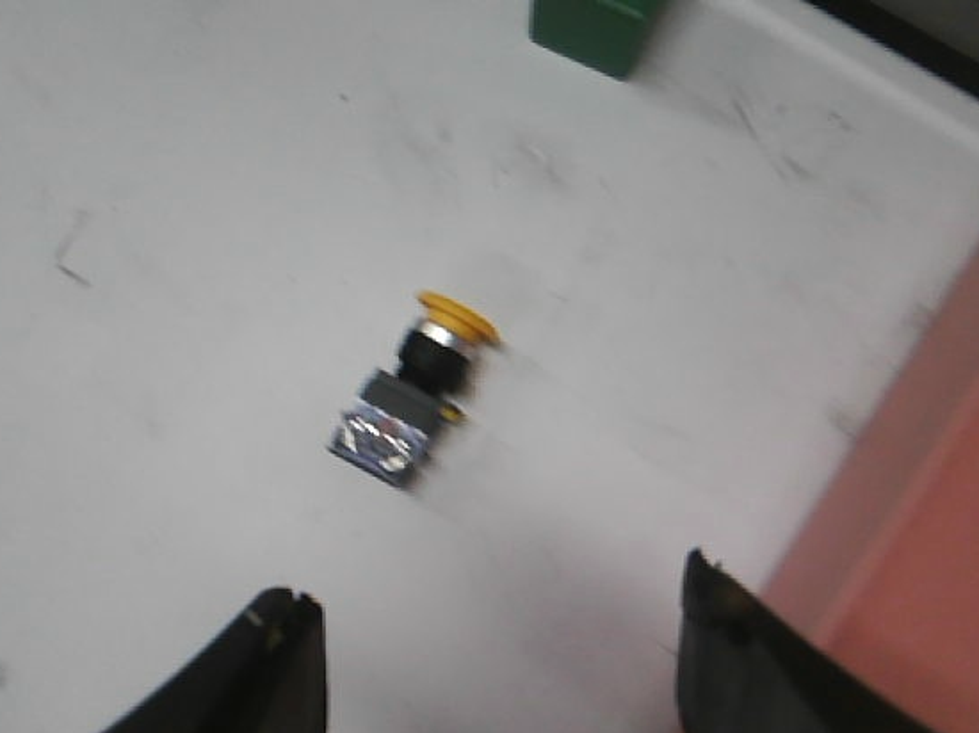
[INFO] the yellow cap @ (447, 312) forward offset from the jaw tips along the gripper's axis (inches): 9
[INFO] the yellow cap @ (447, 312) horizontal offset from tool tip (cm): left by 2
